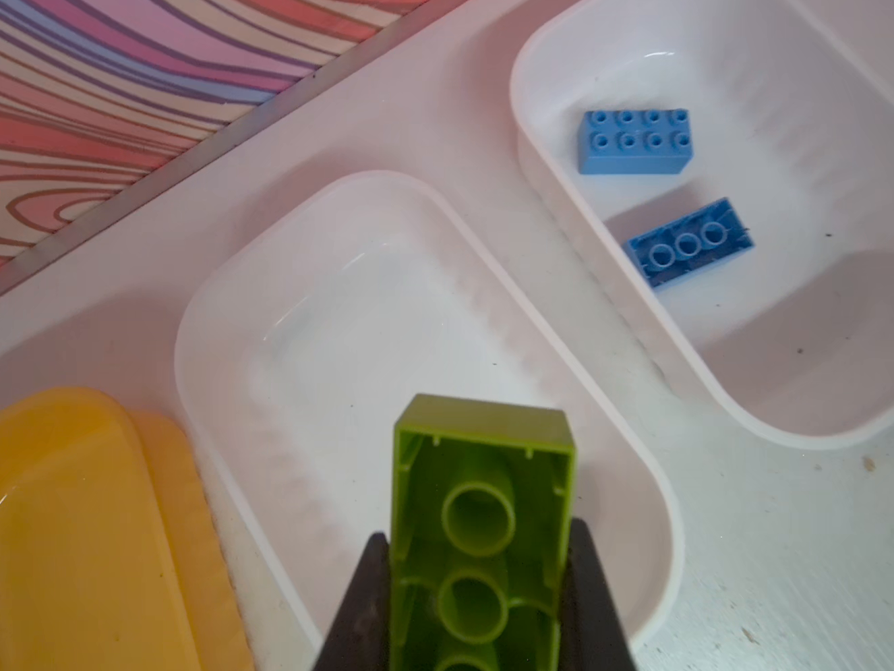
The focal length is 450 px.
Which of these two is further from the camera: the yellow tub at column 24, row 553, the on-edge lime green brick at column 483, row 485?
the yellow tub
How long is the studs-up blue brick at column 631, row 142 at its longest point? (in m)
0.069 meters
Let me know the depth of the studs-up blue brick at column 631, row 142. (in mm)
281 millimeters
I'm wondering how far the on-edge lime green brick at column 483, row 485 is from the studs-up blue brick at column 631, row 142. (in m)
0.265 meters
